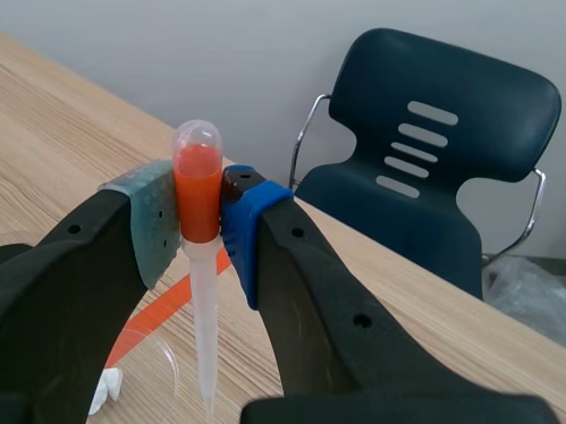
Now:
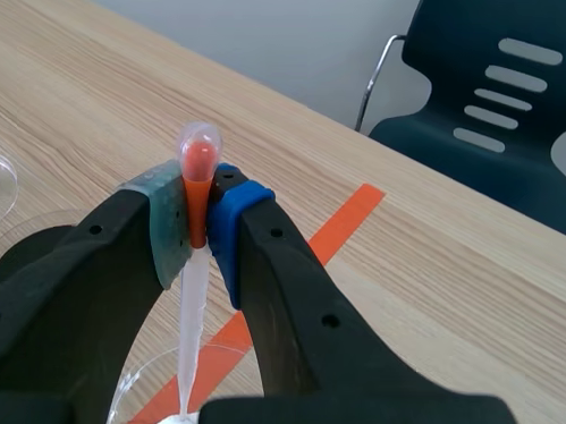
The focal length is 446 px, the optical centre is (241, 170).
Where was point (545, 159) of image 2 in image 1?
[451, 204]
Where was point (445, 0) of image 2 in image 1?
[362, 68]
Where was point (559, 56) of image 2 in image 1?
[455, 117]
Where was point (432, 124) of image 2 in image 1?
[358, 171]
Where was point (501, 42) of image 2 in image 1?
[410, 104]
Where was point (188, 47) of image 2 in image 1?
[144, 97]
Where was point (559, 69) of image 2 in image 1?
[456, 128]
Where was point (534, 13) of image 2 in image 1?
[433, 81]
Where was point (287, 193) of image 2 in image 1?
hidden
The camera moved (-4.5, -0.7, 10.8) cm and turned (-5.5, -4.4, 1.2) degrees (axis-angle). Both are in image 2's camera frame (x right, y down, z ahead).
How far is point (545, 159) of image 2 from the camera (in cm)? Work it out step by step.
Match in image 1: (451, 204)
Lens distortion: small
Without the rotation = (451, 204) rotated by (5.5, 4.4, -1.2) degrees = (494, 157)
Parallax in x = 494 - 545 = -51 px
Pixels from centre = 494 - 241 = 253 px
Depth = (focal length · move right - pixels from centre · move ahead) / parallax = (446 · (-4.5) - 253 · 10.8) / (-51) = (-2007 - 2732.4) / (-51) = -4739.4 / (-51) = 92.9 cm
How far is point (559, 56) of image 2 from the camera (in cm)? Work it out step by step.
Match in image 1: (455, 117)
Lens distortion: too large to triangulate
Depth ≈ 79.6 cm
